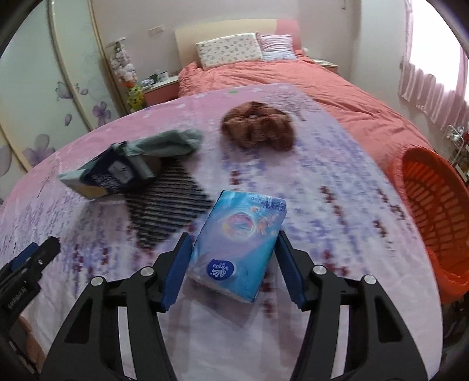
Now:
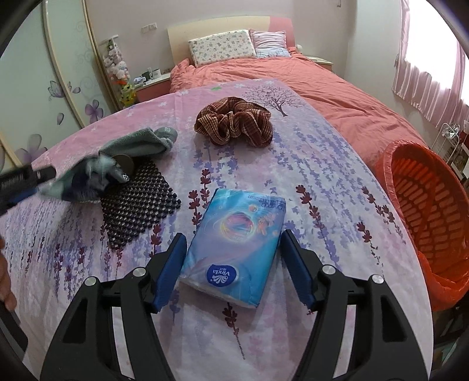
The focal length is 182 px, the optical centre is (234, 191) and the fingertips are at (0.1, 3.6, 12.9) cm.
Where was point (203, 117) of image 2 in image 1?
[230, 121]
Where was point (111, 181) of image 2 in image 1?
[138, 181]
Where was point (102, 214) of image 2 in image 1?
[128, 214]
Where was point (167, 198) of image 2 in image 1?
[199, 198]
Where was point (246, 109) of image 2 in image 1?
[270, 114]
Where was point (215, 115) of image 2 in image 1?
[241, 119]
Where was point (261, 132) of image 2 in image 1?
[286, 136]
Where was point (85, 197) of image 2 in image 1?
[107, 197]
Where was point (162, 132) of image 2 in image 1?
[188, 134]
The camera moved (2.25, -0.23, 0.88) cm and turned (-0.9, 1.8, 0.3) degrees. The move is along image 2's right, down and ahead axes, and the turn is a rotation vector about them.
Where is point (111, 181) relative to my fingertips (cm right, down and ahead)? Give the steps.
Same point in image 1: (138, 181)
Lens distortion: too large to triangulate
Estimated depth ≈ 15.9 cm
Right of the camera ≈ -12.9 cm
Down from the camera ≈ -1.1 cm
From the fingertips = (right, down, depth) - fingertips = (-12.9, -1.1, 15.9) - (0.1, 3.6, 12.9) = (-13.0, -4.7, 3.0) cm
Between the fingers? no
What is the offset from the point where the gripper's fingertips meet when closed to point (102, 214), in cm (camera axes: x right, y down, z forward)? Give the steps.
Same point in image 1: (128, 214)
Lens distortion: too large to triangulate
Estimated depth ≈ 14.9 cm
Right of the camera ≈ -13.6 cm
Down from the camera ≈ 2.4 cm
From the fingertips = (right, down, depth) - fingertips = (-13.6, 2.4, 14.9) - (0.1, 3.6, 12.9) = (-13.7, -1.2, 2.0) cm
Between the fingers? no
